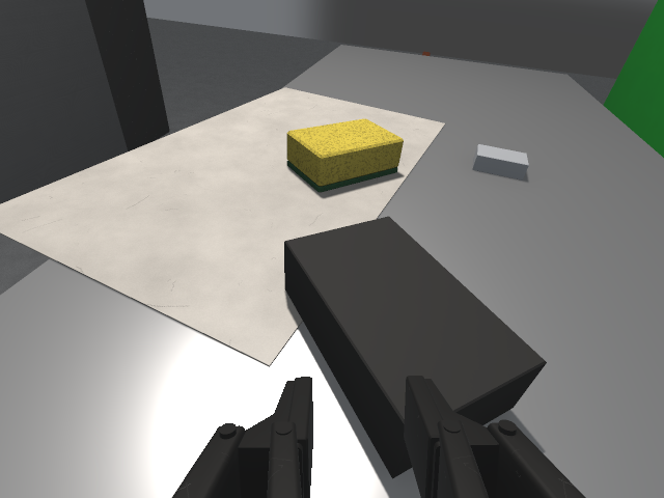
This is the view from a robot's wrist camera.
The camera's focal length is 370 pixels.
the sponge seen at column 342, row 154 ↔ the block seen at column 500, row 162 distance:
18.7 cm
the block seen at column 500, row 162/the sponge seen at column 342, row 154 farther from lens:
the block
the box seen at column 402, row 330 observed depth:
17.1 cm
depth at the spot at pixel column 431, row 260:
21.3 cm
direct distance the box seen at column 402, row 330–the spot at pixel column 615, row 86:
103.6 cm
